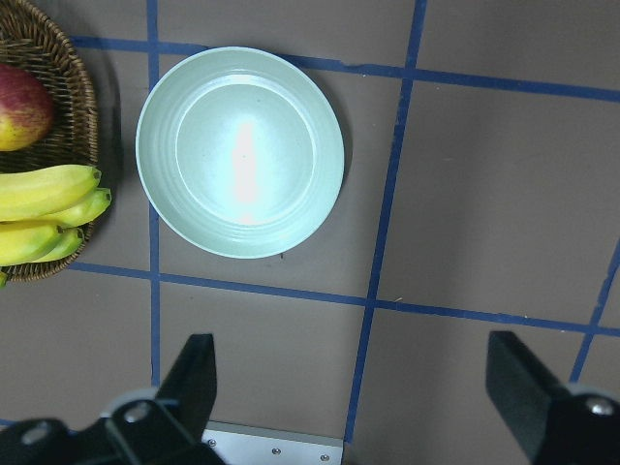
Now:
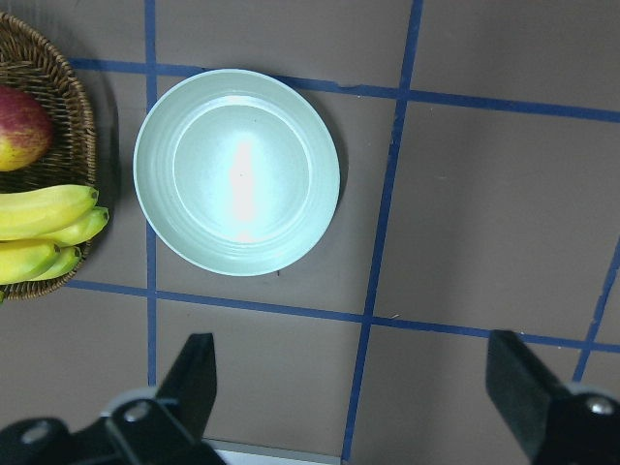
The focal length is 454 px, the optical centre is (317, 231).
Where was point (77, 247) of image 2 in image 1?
[80, 229]
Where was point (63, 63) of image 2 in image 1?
[64, 40]
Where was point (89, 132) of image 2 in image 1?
[91, 111]
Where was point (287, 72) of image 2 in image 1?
[291, 50]
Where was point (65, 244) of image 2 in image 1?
[68, 225]
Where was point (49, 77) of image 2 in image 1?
[50, 56]
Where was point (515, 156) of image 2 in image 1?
[522, 138]
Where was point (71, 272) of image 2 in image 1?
[74, 254]
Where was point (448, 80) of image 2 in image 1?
[455, 60]
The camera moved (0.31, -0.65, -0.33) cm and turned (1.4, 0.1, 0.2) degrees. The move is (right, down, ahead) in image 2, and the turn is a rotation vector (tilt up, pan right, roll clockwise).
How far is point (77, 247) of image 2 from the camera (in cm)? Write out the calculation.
Same point in image 1: (80, 229)
Lens distortion: small
With the camera's turn undone = (80, 229) rotated by (-1.4, -0.1, -0.2) degrees = (79, 241)
Disparity in y = 241 − 247 = -6 px, too small to triangulate
Depth ≈ 43.3 cm
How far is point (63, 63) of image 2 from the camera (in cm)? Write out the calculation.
Same point in image 1: (64, 40)
Lens distortion: small
With the camera's turn undone = (64, 40) rotated by (-1.4, -0.1, -0.2) degrees = (65, 54)
Disparity in y = 54 − 63 = -9 px, too small to triangulate
Depth ≈ 39.6 cm
